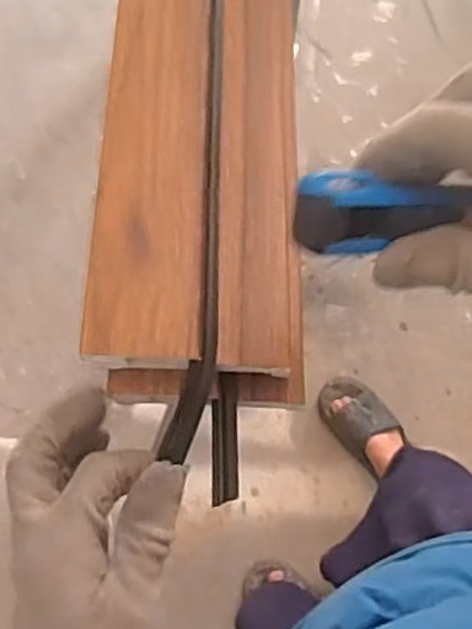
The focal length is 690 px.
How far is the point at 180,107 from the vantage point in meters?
0.36

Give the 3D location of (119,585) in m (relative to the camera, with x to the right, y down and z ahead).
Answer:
(-0.049, 0.107, 0.310)

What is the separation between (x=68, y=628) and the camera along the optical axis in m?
0.31

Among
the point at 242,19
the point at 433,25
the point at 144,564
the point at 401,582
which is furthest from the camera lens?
the point at 433,25

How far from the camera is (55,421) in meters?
0.34

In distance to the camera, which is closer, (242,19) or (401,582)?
(242,19)

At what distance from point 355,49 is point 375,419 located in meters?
0.85

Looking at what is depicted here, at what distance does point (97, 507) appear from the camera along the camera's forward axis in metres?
0.32

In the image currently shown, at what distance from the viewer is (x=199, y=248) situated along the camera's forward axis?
34.3cm

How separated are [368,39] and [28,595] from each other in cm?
154.0

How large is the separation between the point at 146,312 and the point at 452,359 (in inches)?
45.00

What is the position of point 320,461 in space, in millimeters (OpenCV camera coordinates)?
(148, 249, 1330)

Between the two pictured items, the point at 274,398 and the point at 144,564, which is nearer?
the point at 144,564

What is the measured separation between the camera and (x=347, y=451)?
1.33 meters

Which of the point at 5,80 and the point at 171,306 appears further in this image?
the point at 5,80

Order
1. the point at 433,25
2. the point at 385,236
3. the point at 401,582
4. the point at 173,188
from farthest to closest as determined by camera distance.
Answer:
the point at 433,25 > the point at 401,582 > the point at 173,188 > the point at 385,236

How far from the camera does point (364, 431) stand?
128.9 centimetres

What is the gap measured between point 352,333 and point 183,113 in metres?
1.07

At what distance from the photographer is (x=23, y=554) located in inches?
12.69

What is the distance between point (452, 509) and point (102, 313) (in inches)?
16.95

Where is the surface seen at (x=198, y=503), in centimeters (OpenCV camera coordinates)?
(-6.9, 31.7, 130.6)

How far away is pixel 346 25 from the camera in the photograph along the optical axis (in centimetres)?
159.2

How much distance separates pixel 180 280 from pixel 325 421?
3.383 feet
